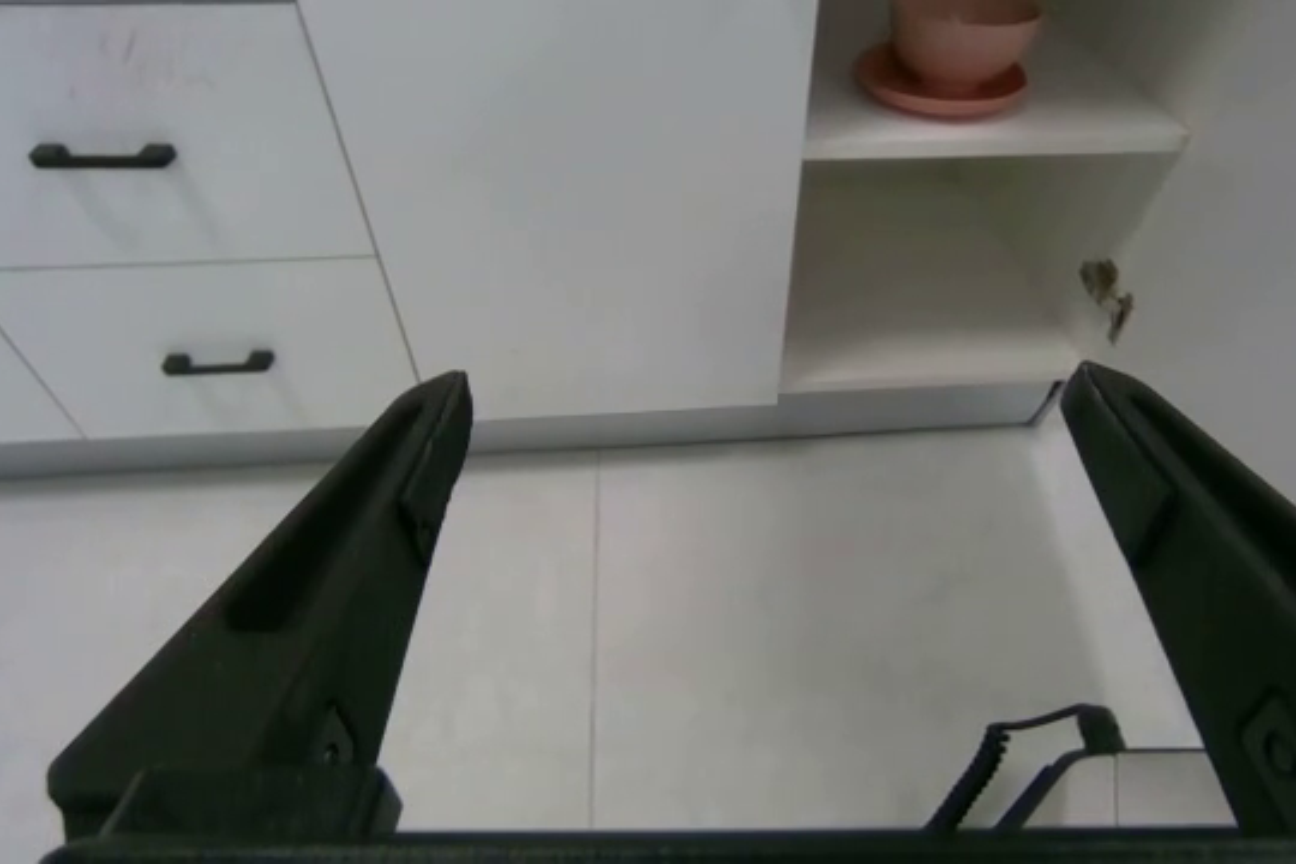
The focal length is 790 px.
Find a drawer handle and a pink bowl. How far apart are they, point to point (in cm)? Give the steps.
Drawer handle: pixel (51, 154), depth ~ 62.0 cm
Pink bowl: pixel (963, 39), depth ~ 71.9 cm
Difference in the image plane ~ 76.3 cm
Depth difference = 71.9 - 62.0 = 9.9 cm
Total distance = sqrt(difference in the image plane**2 + depth difference**2) = sqrt(76.3**2 + 9.9**2) = 76.9 cm
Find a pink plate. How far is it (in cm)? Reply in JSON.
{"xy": [882, 75], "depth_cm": 77.4}
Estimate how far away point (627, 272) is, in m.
0.753
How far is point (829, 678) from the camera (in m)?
0.778
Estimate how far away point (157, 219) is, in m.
0.672
